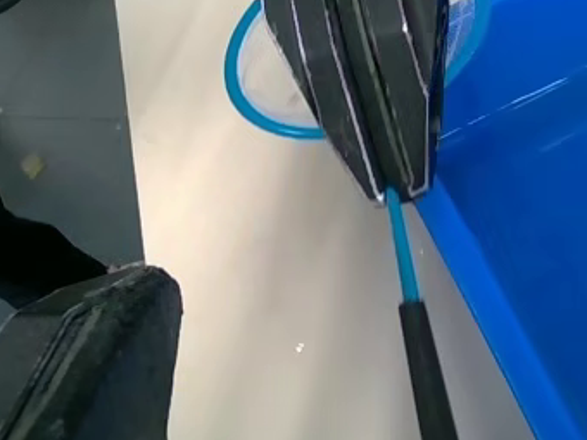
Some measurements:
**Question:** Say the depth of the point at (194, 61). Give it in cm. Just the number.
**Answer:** 42.4

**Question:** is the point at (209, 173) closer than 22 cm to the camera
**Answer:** No

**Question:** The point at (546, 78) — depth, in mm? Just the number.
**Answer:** 264

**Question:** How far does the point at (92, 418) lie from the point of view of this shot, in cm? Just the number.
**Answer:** 6.6

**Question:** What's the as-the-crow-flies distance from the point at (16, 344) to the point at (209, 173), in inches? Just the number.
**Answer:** 11.8

